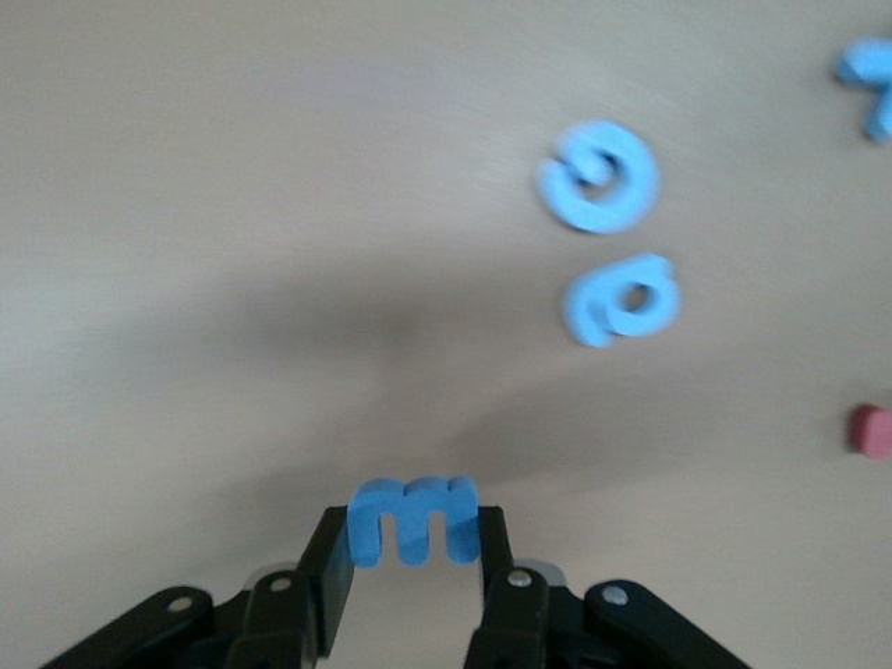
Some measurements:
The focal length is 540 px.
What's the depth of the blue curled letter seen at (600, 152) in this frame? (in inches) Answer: 6.3 in
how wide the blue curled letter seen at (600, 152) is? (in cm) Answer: 3.4 cm
